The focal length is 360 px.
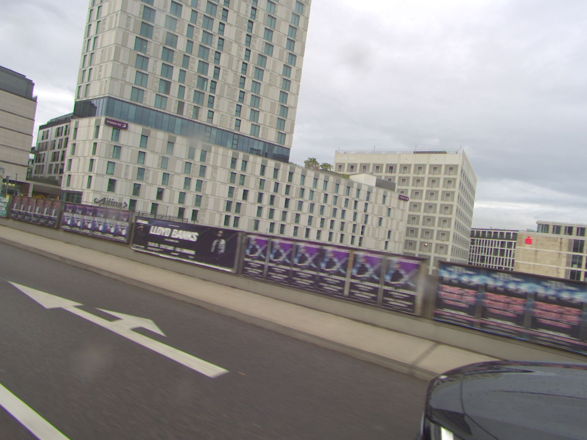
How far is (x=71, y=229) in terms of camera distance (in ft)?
38.2

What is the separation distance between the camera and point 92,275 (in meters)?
8.05

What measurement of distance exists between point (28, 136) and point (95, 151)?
25985 millimetres

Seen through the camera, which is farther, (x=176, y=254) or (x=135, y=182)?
(x=135, y=182)

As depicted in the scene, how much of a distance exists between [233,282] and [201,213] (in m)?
67.3

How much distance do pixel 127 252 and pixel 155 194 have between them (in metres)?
62.5

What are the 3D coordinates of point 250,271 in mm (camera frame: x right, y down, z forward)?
(-889, 1043, 7554)

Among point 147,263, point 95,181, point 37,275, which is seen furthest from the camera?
point 95,181

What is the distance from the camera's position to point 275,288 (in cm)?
723

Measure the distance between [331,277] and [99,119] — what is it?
7074 cm

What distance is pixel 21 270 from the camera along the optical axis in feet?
25.3

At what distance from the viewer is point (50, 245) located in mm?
11188

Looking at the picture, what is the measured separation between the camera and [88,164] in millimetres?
65923

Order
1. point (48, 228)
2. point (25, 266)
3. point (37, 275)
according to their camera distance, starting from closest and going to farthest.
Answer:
point (37, 275) → point (25, 266) → point (48, 228)

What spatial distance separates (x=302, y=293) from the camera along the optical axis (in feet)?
22.7

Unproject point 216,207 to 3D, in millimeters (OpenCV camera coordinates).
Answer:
(-15696, -2383, 74358)

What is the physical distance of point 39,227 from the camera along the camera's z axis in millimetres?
13038

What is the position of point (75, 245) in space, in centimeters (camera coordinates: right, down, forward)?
(-677, 77, 1146)

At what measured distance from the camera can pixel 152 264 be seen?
30.9 ft

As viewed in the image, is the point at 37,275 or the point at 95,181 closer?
the point at 37,275

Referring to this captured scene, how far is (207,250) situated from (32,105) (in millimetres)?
90848

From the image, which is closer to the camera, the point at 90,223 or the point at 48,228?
the point at 90,223

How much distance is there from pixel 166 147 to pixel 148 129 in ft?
14.3
